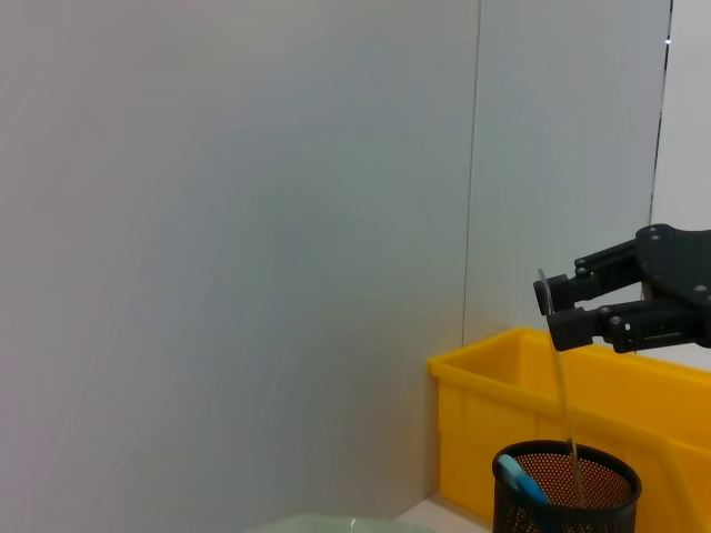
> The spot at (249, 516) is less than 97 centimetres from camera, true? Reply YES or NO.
YES
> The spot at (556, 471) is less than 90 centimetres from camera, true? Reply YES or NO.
YES
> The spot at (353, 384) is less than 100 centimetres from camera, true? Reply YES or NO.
YES
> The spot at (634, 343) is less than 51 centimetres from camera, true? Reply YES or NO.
YES
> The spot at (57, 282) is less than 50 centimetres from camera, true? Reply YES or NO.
YES
